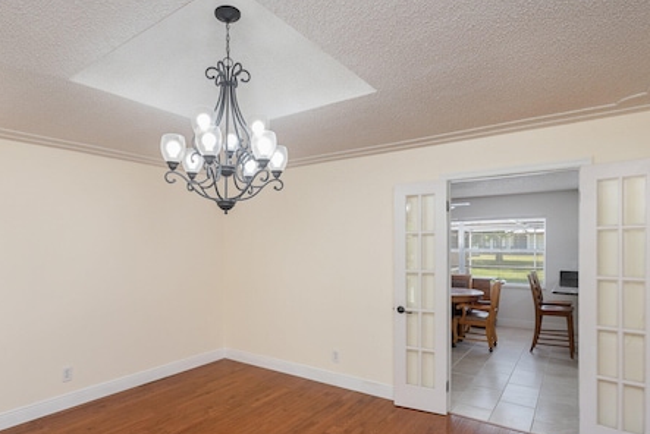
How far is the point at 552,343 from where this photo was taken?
622cm

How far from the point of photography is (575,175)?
6.08 m

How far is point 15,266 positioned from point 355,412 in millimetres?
3341

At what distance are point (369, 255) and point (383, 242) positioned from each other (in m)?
0.21

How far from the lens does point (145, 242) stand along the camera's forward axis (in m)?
4.11

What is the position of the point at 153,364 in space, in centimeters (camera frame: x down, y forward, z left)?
(169, 406, 197)

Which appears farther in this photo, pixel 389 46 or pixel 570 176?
pixel 570 176

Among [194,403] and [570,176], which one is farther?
[570,176]

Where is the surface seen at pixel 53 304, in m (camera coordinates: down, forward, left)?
(0.82, 3.26, 2.55)

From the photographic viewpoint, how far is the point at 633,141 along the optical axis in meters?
3.16

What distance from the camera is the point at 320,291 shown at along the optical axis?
173 inches

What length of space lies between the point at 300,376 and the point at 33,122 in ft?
11.9

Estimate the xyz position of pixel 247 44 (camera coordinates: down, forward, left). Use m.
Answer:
(-1.10, 2.55, 0.52)

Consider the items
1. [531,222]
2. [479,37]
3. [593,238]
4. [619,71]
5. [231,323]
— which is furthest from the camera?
[531,222]

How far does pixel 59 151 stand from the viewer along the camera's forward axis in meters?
3.41

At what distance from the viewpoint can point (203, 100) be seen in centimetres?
307

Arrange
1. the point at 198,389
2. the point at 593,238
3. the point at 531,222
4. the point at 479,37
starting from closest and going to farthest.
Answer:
the point at 479,37 → the point at 593,238 → the point at 198,389 → the point at 531,222

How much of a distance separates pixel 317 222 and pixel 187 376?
7.80 ft

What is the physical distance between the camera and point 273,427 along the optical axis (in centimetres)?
312

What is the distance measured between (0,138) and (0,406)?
2.29 metres

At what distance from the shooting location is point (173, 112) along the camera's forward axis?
2850 millimetres

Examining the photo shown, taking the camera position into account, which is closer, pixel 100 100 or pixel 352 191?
pixel 100 100

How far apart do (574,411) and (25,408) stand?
4976mm
